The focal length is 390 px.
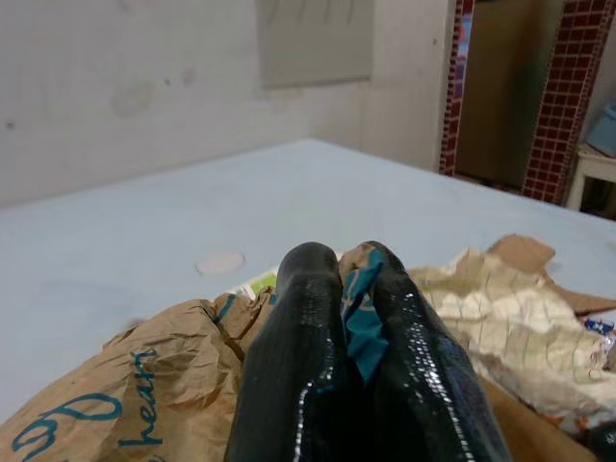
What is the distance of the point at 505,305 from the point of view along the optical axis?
0.735 ft

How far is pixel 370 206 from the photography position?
1.663ft

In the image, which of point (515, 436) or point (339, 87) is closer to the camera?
point (515, 436)

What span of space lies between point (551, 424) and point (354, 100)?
2.832 ft

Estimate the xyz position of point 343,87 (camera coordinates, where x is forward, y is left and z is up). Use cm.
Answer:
(90.3, -7.4, 33.0)

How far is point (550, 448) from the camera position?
0.156 m

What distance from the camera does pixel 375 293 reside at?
0.225ft

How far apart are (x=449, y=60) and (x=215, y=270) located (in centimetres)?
100.3

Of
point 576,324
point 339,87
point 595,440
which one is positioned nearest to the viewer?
point 595,440

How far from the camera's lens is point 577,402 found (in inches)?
6.17

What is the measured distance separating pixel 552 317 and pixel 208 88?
0.750m

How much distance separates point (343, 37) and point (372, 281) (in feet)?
2.987

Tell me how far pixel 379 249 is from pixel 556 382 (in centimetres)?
13.0

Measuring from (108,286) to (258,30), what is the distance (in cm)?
63.2

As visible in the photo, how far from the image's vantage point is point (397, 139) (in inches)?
41.45

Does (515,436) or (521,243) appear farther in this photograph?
(521,243)

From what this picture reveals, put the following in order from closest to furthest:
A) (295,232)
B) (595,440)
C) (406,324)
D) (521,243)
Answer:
(406,324) < (595,440) < (521,243) < (295,232)

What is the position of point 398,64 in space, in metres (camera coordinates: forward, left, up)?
(0.976, -0.220, 0.413)

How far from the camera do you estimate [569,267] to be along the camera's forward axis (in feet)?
1.143

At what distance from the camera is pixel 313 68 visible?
856 millimetres

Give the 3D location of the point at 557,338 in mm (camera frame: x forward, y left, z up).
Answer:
(207, -131, -58)

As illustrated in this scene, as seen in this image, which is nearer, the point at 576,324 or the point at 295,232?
the point at 576,324

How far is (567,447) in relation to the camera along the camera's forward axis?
15.3 cm
